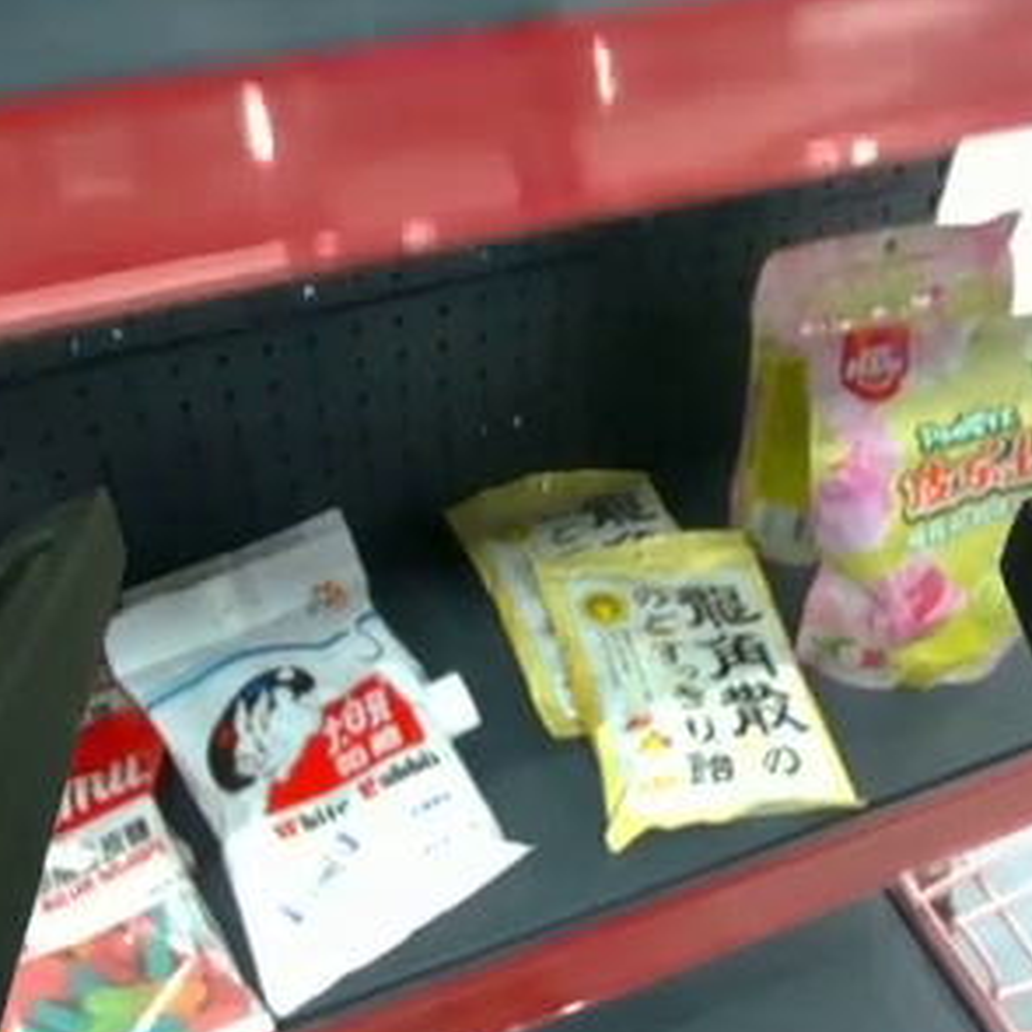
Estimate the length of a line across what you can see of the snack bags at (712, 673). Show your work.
Physical size: about 12.3 cm
Endpoints: (580, 710), (793, 652)
Size in the image = sqrt((793 - 580)^2 + (710 - 652)^2) = 221 px
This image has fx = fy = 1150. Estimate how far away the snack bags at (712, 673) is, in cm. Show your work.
Distance from the camera = focal length * physical size / size in the image = 1150 * 12.3 / 221 = 64.0 cm
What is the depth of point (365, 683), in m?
0.576
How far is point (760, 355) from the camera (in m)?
0.593
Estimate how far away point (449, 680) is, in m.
0.599
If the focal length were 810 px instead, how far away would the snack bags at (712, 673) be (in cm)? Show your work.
Distance from the camera = focal length * physical size / size in the image = 810 * 12.3 / 221 = 45.1 cm
